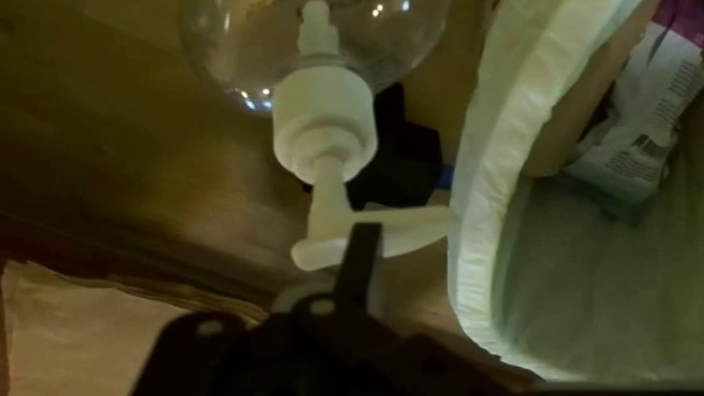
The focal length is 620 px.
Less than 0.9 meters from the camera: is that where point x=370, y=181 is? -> Yes.
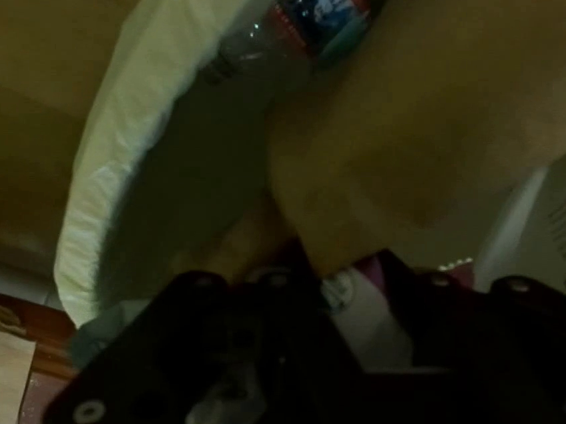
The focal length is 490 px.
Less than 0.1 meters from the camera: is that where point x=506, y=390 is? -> Yes.
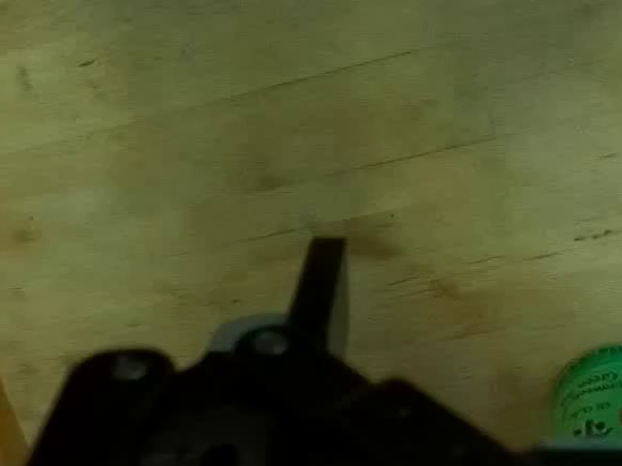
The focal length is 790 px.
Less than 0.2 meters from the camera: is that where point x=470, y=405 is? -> No.
